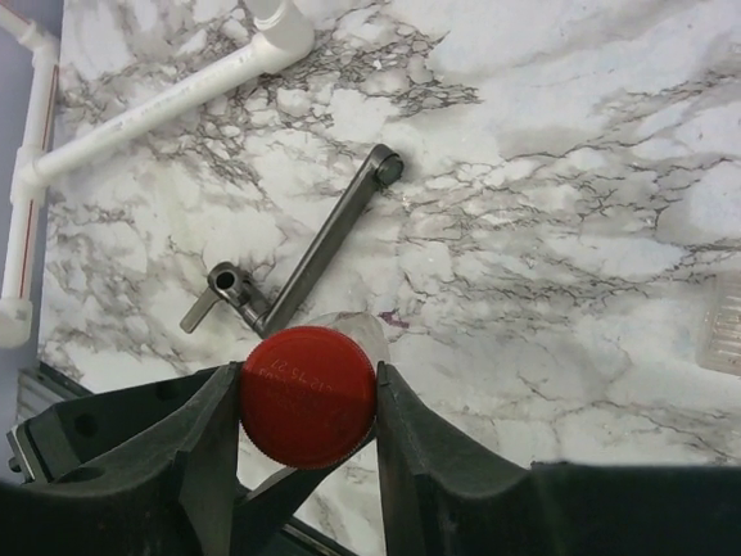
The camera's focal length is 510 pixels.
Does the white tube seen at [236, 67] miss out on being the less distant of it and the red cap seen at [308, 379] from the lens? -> yes
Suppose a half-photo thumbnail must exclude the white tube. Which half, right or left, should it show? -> right
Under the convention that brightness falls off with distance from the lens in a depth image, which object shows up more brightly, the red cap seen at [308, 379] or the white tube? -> the red cap
